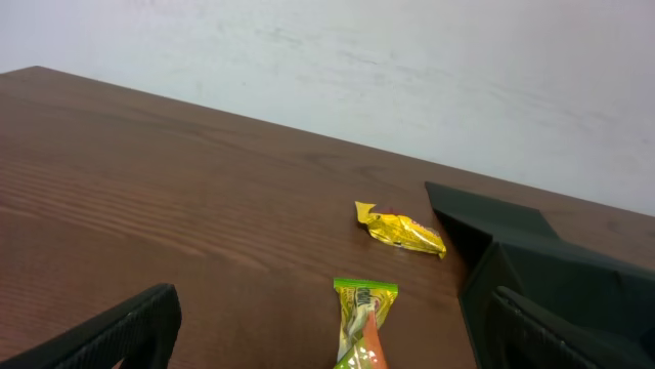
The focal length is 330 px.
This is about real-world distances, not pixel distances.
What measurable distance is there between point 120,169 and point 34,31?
0.429m

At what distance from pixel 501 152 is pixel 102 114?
26.92 inches

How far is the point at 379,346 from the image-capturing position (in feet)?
0.753

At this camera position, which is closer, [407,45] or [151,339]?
[151,339]

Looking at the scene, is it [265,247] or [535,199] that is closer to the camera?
[265,247]

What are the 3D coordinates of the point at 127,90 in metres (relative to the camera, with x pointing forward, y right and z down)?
(0.597, -0.366, -0.170)

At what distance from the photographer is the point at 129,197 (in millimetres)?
363

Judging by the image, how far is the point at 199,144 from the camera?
1.622ft

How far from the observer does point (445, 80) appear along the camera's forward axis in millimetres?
574

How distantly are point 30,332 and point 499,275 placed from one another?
36.2cm

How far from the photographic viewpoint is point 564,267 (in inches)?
12.07

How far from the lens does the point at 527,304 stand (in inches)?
3.15

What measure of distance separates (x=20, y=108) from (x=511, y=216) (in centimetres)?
74.2

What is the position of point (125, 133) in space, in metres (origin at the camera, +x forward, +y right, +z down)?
(0.472, -0.293, -0.073)

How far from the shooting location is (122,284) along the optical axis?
0.273 m

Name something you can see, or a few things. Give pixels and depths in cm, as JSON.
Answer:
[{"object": "green packet", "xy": [364, 327], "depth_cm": 23.9}]

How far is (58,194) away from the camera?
1.121 feet

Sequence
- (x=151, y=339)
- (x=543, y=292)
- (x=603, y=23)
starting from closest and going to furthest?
(x=151, y=339)
(x=543, y=292)
(x=603, y=23)
